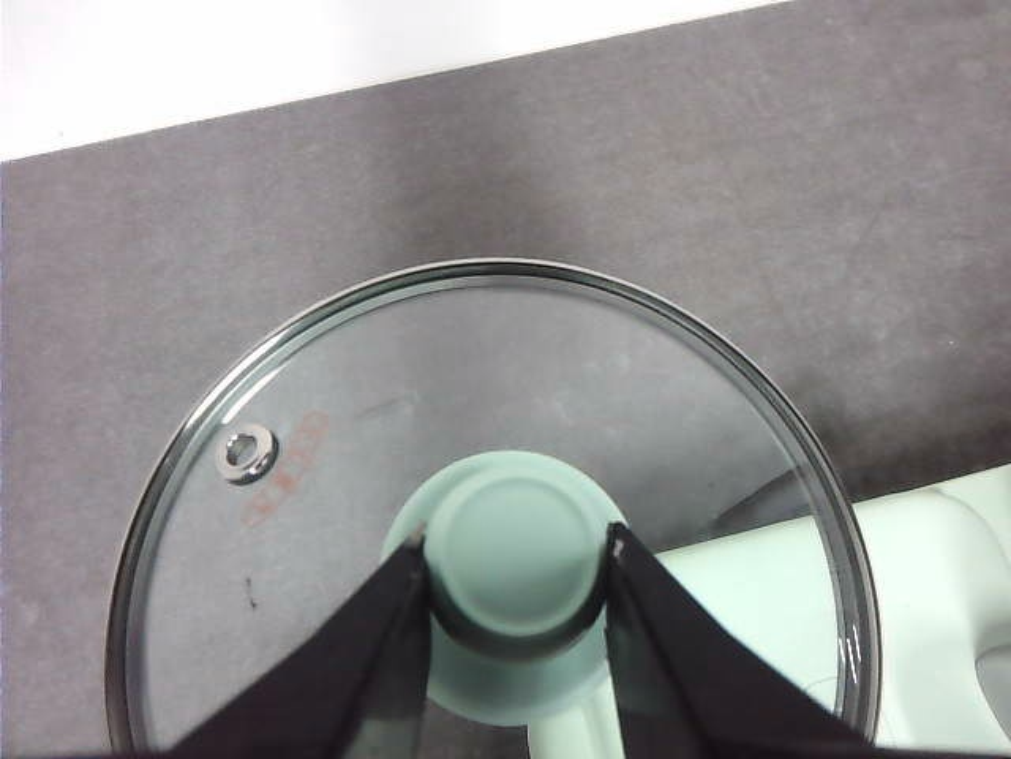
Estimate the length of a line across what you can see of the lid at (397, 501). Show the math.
True span: about 15.0 cm
Edges: (139, 508), (841, 491)
Apparent span = sqrt((841 - 139)^2 + (508 - 491)^2) = 702 px
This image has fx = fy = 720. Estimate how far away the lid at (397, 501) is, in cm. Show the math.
Distance from the camera = focal length * true span / apparent span = 720 * 15.0 / 702 = 15.4 cm
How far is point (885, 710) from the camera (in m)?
0.249
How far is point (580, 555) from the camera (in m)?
0.108
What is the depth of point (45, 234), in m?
0.410
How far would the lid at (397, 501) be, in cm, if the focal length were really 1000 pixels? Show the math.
Distance from the camera = focal length * true span / apparent span = 1000 * 15.0 / 702 = 21.4 cm
